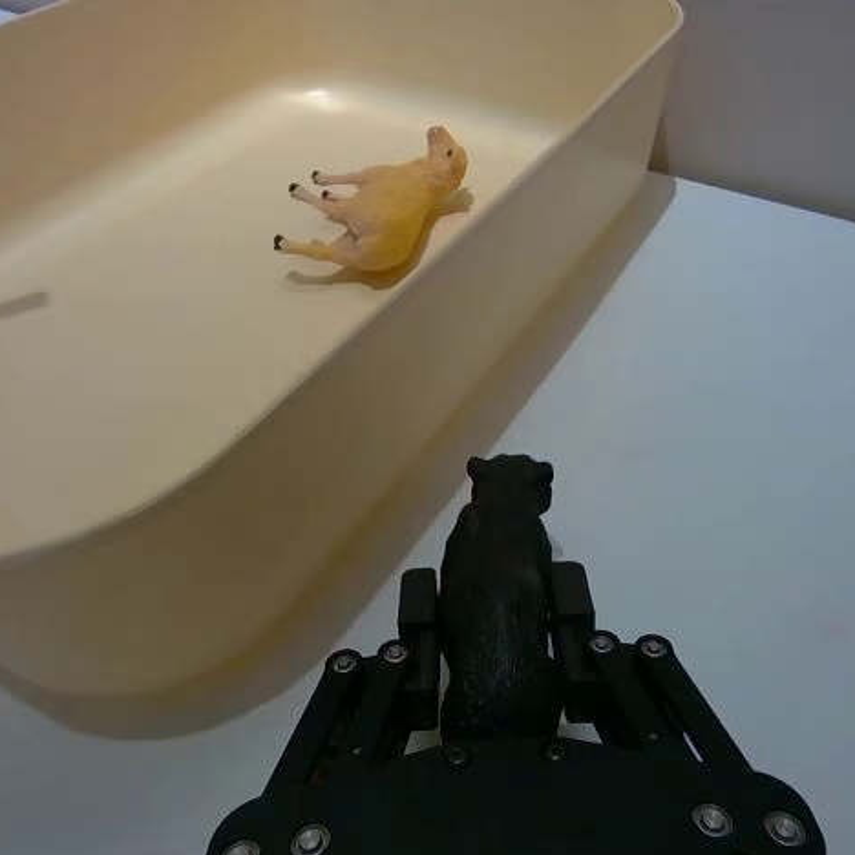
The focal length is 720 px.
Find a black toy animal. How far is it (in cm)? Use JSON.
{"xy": [497, 541], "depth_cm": 16.2}
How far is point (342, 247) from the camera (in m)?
0.301
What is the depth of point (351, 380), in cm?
16.7
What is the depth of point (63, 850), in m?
0.164
